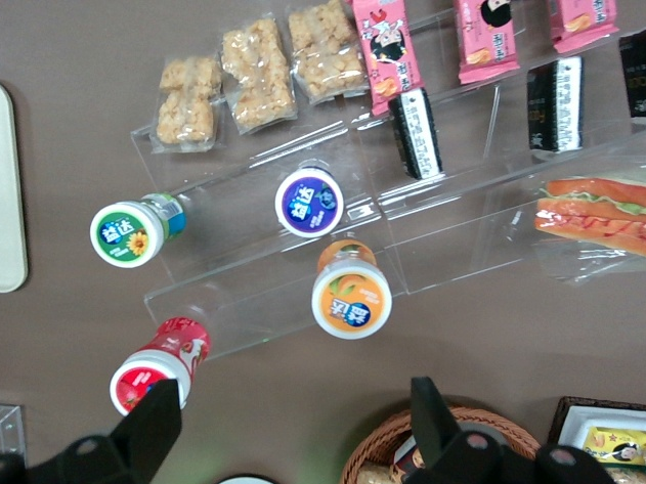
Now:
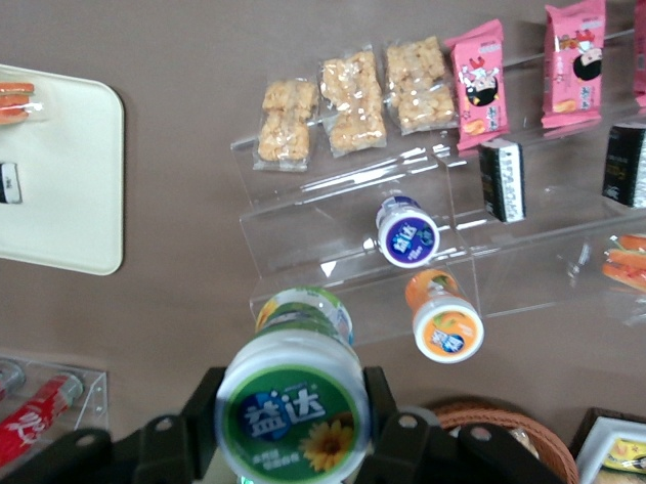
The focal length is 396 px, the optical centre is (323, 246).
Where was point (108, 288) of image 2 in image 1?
[14, 306]
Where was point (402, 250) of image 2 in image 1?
[302, 216]
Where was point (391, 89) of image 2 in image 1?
[295, 57]
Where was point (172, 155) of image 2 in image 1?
[72, 150]
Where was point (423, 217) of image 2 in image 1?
[321, 177]
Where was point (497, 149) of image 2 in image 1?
[399, 96]
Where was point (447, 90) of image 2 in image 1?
[355, 52]
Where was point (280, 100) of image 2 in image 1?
[177, 78]
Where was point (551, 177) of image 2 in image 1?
[483, 143]
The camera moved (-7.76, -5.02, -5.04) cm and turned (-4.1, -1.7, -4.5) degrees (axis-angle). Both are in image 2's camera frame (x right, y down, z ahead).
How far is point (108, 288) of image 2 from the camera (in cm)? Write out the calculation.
Match in image 1: (14, 306)
Lens distortion: small
Without the rotation = (14, 306) rotated by (4.1, 1.7, 4.5) degrees = (32, 253)
Disparity in x = 32 - 108 = -76 px
Pixels from centre = 32 - 323 = -291 px
Depth = (focal length × move right - pixels from centre × move ahead) / disparity = (396 × (-7.76) - (-291) × (-5.04)) / (-76) = (-3072.96 - 1466.64) / (-76) = -4539.6 / (-76) = 59.7 cm
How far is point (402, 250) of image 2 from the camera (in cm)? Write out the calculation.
Match in image 1: (302, 216)
Lens distortion: small
Without the rotation = (302, 216) rotated by (4.1, 1.7, 4.5) degrees = (317, 186)
Disparity in x = 317 - 402 = -85 px
Pixels from centre = 317 - 323 = -6 px
Depth = (focal length × move right - pixels from centre × move ahead) / disparity = (396 × (-7.76) - (-6) × (-5.04)) / (-85) = (-3072.96 - 30.24) / (-85) = -3103.2 / (-85) = 36.5 cm
